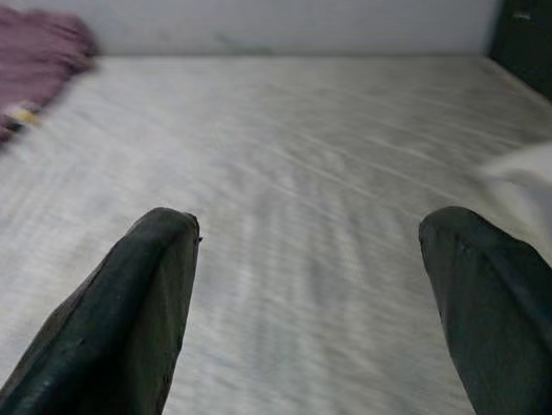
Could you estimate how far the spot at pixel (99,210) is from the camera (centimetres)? I'd say 71.7 cm.
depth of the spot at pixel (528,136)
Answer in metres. I'd estimate 0.912 m.
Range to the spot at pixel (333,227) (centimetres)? I'd estimate 67.7 cm.
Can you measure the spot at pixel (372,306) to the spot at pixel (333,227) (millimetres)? I get 160 mm.
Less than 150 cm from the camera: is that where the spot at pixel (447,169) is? yes
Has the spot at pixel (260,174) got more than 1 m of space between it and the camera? no
